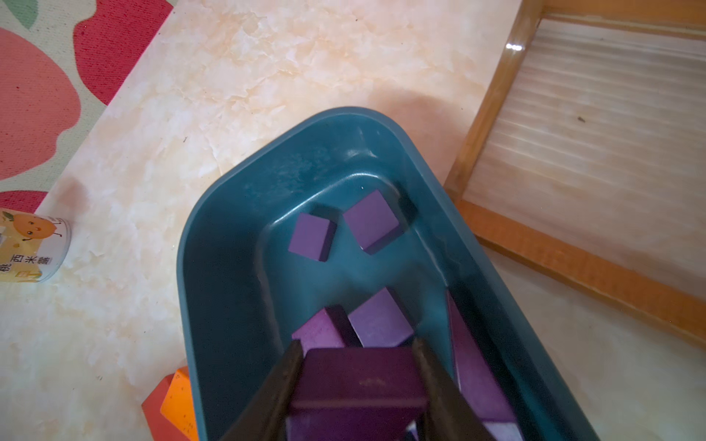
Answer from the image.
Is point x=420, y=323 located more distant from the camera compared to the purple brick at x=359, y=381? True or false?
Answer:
true
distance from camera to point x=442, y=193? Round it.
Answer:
12 cm
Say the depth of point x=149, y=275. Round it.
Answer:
25 cm
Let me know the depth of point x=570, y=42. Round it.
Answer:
19 cm
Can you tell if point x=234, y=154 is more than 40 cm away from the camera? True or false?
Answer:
false
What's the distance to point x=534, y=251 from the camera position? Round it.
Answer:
14 cm
